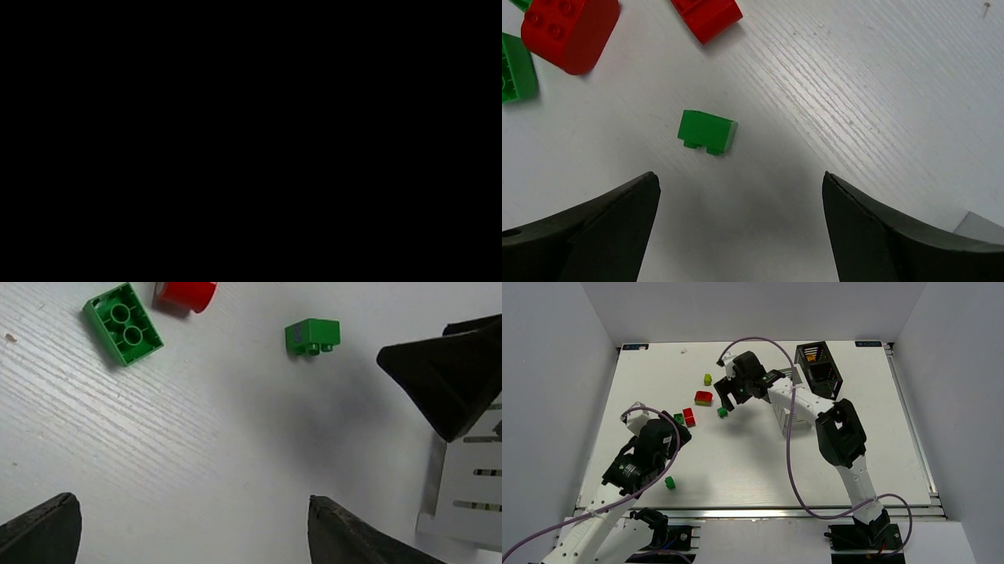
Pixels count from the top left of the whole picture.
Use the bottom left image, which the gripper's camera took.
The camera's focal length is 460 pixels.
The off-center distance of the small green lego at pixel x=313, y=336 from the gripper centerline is 8.5 centimetres right.
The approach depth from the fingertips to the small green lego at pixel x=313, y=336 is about 21.8 centimetres.
